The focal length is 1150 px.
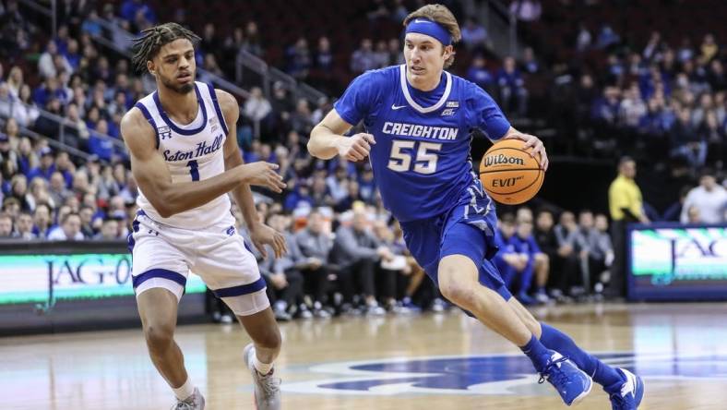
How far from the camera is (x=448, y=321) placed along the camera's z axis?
14227 mm

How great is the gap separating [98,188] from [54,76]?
267 centimetres

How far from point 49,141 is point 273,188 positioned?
1087 centimetres

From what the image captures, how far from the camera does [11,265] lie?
1242 cm

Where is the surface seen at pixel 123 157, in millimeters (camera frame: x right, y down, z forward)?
(-3441, -680, 16500)

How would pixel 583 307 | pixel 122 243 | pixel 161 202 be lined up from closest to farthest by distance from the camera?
pixel 161 202
pixel 122 243
pixel 583 307

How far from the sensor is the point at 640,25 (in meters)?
26.2

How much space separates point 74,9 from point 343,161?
5.09 m

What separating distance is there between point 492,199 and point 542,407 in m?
1.28

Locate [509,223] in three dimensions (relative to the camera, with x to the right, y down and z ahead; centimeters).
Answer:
(219, 28, 1722)

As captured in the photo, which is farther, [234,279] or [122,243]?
[122,243]

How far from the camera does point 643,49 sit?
25.3 metres

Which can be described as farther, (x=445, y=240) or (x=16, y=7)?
(x=16, y=7)

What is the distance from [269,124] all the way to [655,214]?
6738 millimetres

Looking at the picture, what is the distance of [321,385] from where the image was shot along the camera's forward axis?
26.2 ft

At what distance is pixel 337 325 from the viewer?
13.8 m

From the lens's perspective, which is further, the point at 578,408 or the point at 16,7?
the point at 16,7

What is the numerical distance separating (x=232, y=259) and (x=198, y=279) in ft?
25.9

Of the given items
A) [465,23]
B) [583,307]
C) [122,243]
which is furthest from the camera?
[465,23]

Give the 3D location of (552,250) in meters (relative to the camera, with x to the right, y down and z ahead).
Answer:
(2.97, 0.72, 18.14)

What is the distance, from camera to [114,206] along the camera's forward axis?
14.3 metres

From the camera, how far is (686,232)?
1681 centimetres

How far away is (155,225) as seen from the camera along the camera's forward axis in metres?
6.18
